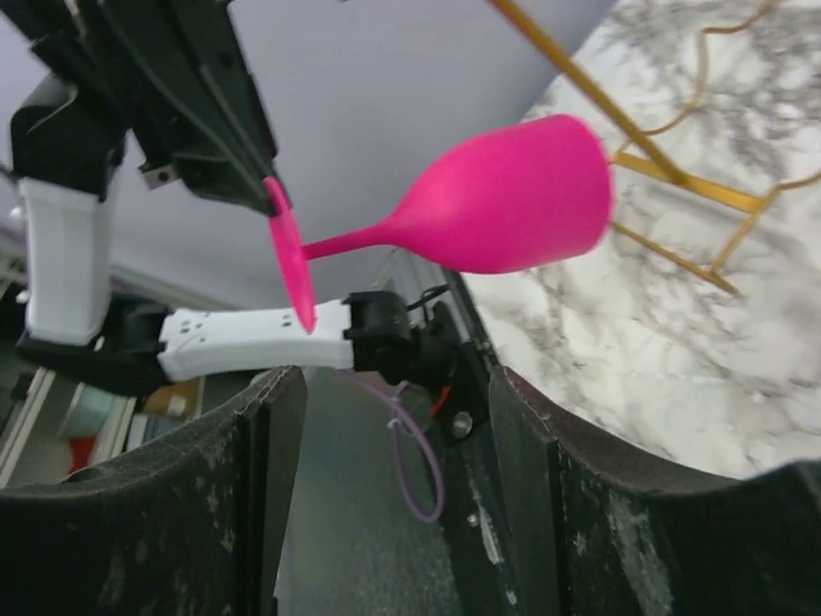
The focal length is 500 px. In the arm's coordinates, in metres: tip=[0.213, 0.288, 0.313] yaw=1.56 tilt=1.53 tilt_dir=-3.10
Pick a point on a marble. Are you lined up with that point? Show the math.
Marble: at (702, 375)
Going straight down, the gripper lands at: (788, 528)
Offset right in the image ≈ -0.013 m
Offset up in the image ≈ 0.112 m
Image right, in the arm's axes = (cos(yaw), sin(yaw)) = (cos(1.56), sin(1.56)) = (0.011, 1.000)
Image up, in the arm's axes = (-sin(yaw), cos(yaw)) = (-1.000, 0.011)
Move = offset right · image right + offset up · image up = -0.013 · (0.011, 1.000) + 0.112 · (-1.000, 0.011) = (-0.112, -0.012) m
New position = tip + move = (0.213, 0.288) + (-0.112, -0.012) = (0.101, 0.276) m
Length of the move = √((-0.112)² + (-0.012)²) = 0.113 m
Lined up (within 0.02 m)? 0.113 ≥ 0.02, so no
